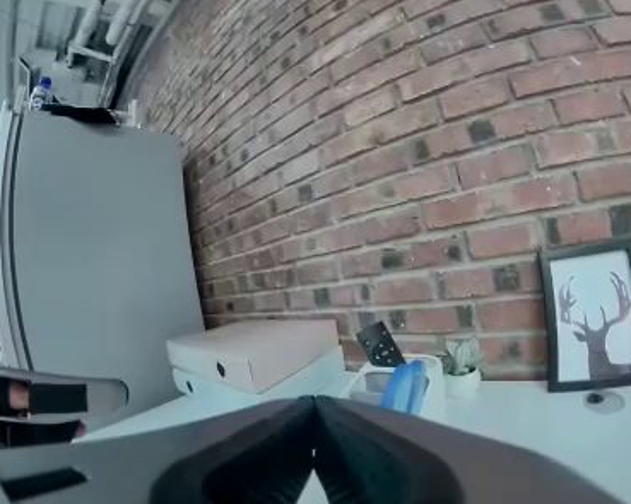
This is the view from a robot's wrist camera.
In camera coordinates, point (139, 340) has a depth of 59.4 centimetres.
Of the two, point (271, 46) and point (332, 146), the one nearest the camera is point (332, 146).
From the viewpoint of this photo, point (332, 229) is 54.1 centimetres away.
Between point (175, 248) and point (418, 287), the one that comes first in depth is point (418, 287).
